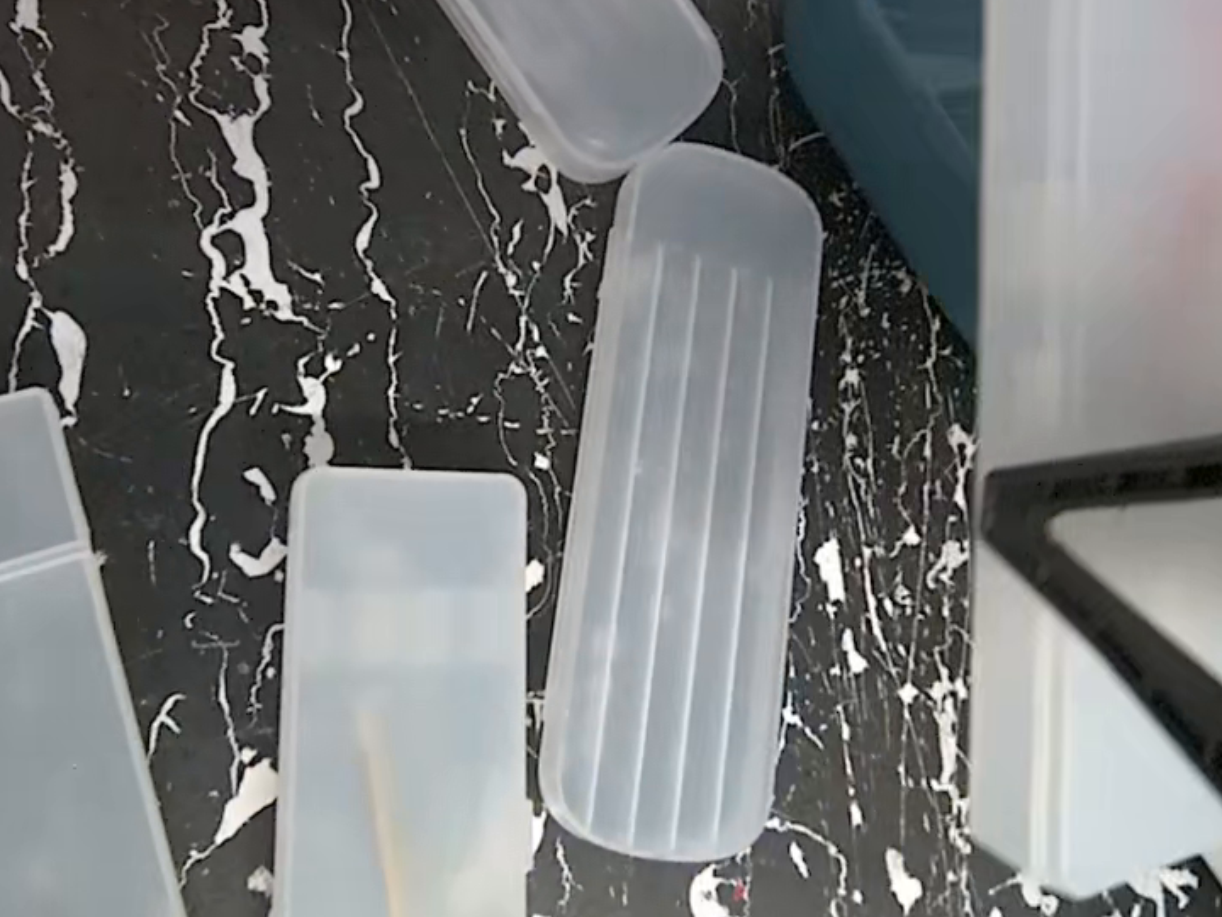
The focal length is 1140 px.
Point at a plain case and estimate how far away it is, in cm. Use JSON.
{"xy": [399, 909], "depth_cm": 30.8}
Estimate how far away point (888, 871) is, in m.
0.39
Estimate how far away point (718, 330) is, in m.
0.39
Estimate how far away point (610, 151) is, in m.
0.39
